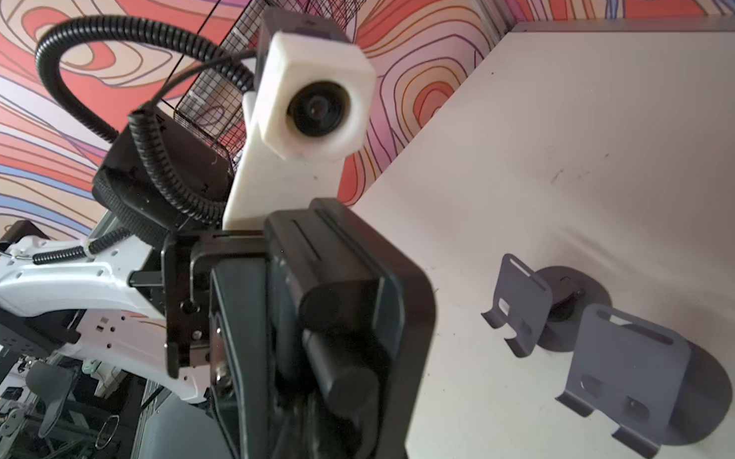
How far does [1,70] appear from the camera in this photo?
457 mm

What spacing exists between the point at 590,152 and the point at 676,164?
8.0 centimetres

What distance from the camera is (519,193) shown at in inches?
19.45

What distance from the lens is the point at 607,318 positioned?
293 mm

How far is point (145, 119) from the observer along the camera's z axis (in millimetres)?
144

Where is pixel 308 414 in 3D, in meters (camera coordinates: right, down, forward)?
(-0.015, 0.043, 0.082)

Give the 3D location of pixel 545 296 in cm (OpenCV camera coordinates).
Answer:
(15.1, 5.4, 32.6)

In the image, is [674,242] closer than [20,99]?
Yes

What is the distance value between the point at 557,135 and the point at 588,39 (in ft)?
0.57

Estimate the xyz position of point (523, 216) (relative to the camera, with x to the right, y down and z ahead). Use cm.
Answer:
(19.6, -1.7, 47.3)

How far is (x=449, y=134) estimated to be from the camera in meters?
0.66

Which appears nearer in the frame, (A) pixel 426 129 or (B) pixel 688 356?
(B) pixel 688 356

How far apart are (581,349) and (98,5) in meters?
0.76

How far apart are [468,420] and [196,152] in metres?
0.37

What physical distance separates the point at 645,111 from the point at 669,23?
0.14 meters

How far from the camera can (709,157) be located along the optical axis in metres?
0.38

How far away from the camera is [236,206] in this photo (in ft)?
0.47

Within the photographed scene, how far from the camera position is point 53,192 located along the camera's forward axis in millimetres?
564

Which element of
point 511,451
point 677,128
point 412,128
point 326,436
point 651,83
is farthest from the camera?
point 412,128

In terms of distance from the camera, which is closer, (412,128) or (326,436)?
(326,436)

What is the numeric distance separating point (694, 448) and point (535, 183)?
28.5 cm

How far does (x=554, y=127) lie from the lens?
0.51 metres

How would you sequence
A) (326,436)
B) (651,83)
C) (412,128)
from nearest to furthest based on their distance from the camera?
(326,436), (651,83), (412,128)
